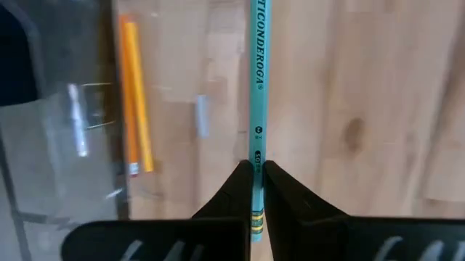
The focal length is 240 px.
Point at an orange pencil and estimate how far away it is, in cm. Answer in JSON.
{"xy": [128, 96], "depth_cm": 26.4}
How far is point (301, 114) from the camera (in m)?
0.23
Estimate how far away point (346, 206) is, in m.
0.25
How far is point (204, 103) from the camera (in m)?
0.25
